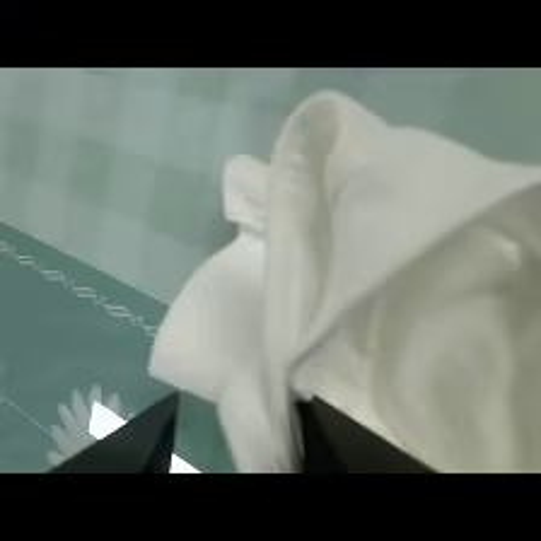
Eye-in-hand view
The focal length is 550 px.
Can you tell how far pixel (85, 213) is from the camera? Use centimeters. Reply in plain English.

35.4 cm or so.

Can you tell how far pixel (344, 440) is from the camera? Use centimeters. Reply in plain English.

15.2 cm or so.

Can you tell how far pixel (68, 114) is from the camera? Use centimeters. Reply in plain English.

35.3 cm or so.

Can you tell how far pixel (177, 194) is from the camera? Use centimeters. Reply in plain English.

30.1 cm or so.

